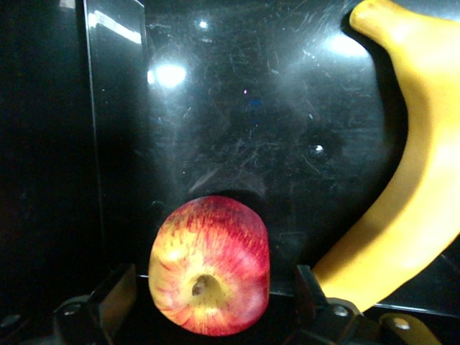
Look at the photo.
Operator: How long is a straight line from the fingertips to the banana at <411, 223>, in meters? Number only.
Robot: 0.112
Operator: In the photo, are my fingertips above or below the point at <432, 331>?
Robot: above
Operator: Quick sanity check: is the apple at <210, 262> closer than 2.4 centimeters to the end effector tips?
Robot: no
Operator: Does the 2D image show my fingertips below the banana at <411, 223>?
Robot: yes
